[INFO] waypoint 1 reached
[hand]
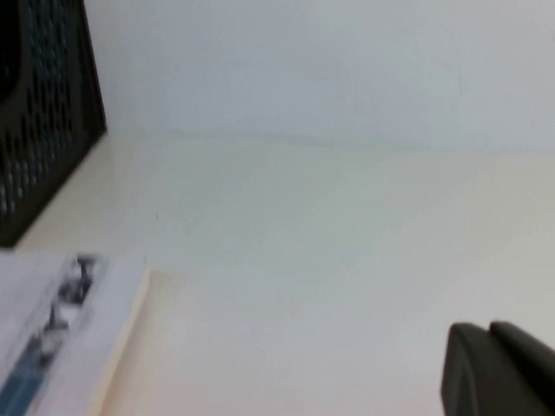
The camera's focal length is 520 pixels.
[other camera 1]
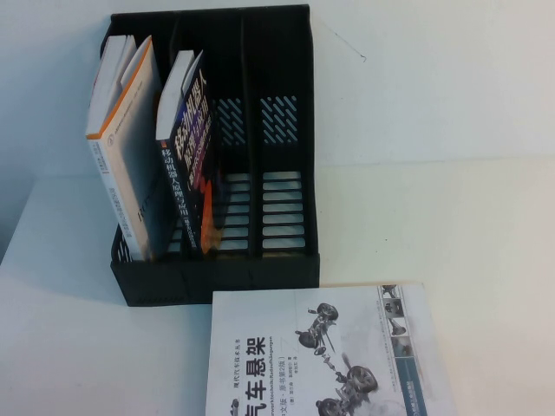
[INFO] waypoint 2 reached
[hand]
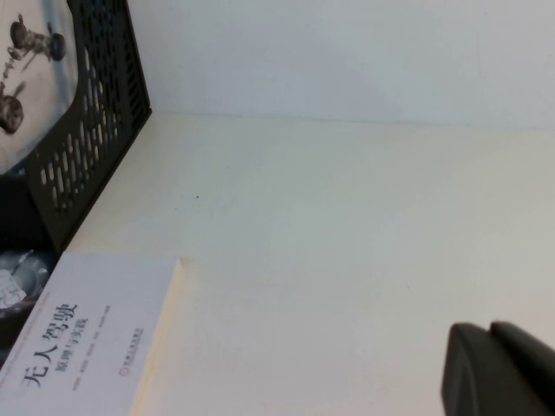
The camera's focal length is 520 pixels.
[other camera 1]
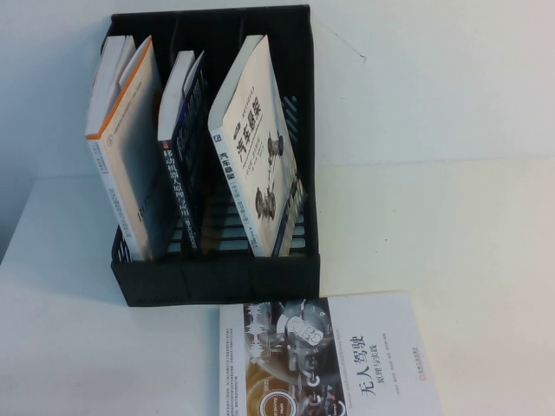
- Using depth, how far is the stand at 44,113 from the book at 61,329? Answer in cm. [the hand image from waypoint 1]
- 21.8 cm.
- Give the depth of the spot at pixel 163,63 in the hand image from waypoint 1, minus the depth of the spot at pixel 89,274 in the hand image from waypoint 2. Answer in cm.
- 11.3 cm.
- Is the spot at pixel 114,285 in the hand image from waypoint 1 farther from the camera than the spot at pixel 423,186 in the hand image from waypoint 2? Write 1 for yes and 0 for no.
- 0
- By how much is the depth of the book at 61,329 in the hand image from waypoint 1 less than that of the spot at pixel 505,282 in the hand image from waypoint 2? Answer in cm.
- 9.5 cm.
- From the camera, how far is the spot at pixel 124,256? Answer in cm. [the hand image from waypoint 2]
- 46.2 cm.
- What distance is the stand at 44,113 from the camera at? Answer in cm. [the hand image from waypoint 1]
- 47.1 cm.
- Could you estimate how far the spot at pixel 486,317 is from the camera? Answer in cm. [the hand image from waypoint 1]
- 37.4 cm.
